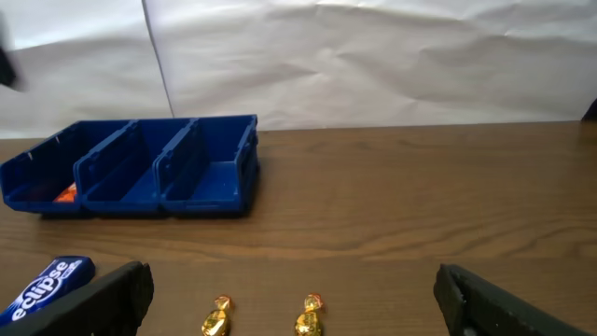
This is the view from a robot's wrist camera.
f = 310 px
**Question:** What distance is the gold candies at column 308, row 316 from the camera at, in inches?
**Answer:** 10.0 inches

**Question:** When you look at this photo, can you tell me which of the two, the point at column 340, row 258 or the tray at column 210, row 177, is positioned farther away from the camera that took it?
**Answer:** the tray at column 210, row 177

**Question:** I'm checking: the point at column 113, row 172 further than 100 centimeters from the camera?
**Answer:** no

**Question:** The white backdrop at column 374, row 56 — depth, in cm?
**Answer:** 53.6 centimeters

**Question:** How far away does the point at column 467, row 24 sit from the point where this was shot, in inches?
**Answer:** 19.8 inches

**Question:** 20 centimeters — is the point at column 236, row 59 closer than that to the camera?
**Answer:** no

